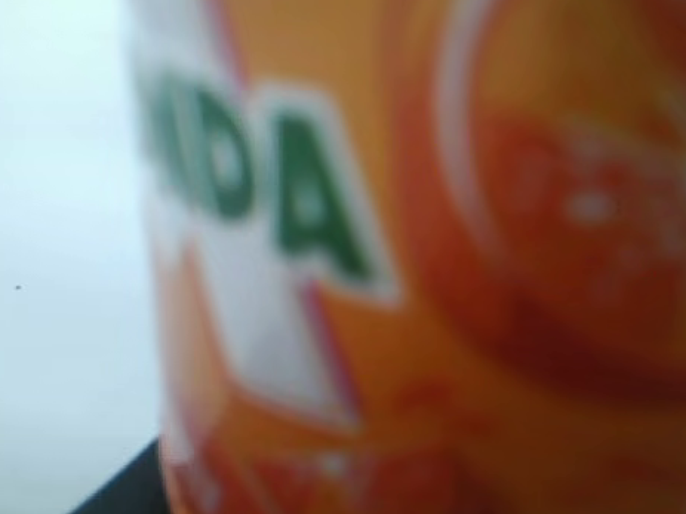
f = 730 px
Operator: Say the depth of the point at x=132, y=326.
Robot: It's roughly 0.23m from the lens.
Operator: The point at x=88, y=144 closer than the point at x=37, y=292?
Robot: No
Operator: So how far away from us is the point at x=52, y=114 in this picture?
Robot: Depth: 0.33m.
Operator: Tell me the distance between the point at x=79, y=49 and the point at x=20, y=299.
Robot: About 0.19m.
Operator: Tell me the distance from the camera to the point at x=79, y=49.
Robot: It's 0.38m away.
